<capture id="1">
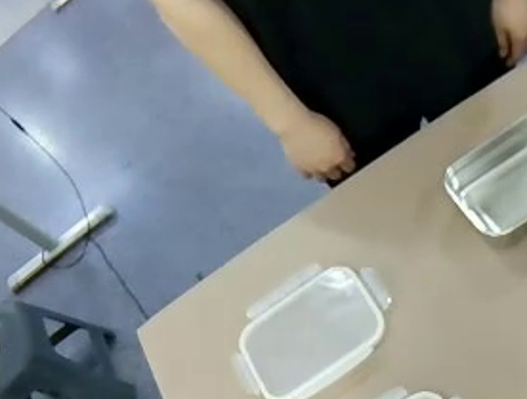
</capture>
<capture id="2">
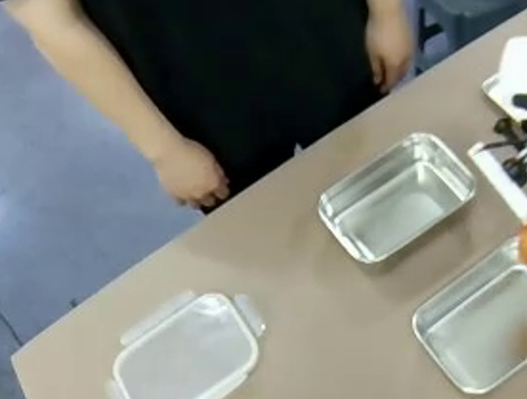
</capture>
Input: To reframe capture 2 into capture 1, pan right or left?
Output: left
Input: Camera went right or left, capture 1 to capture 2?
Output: right
